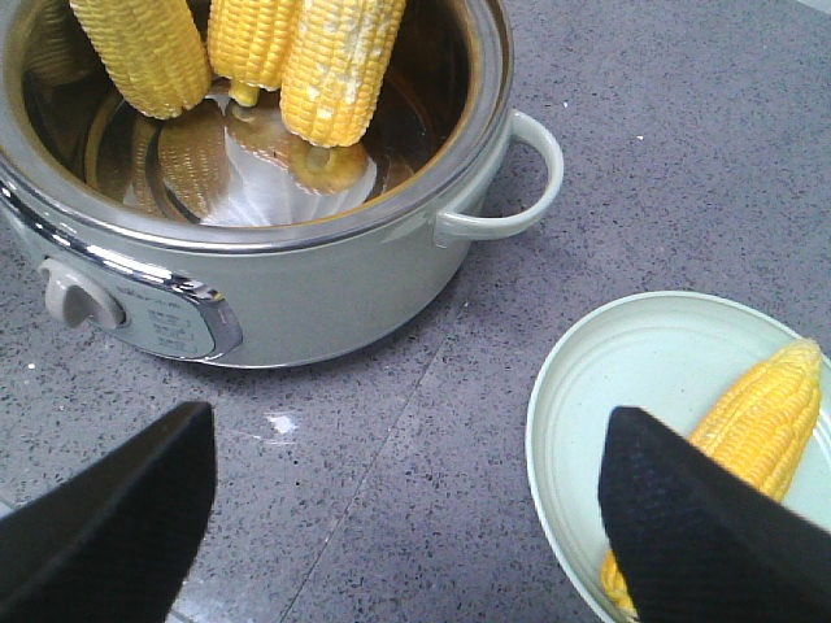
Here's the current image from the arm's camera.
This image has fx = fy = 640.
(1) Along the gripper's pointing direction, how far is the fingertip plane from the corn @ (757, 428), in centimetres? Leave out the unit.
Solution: 17.0
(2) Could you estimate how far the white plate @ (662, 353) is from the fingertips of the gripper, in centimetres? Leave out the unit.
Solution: 29.3
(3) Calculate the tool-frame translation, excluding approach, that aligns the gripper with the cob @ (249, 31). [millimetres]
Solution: left: 80; up: 75
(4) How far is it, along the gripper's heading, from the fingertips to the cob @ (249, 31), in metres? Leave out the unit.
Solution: 0.246
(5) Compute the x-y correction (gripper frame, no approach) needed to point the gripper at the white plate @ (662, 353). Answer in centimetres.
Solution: right: 14.5; down: 9.8
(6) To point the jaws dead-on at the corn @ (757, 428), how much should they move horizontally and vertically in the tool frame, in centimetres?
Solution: right: 16.9; down: 10.7
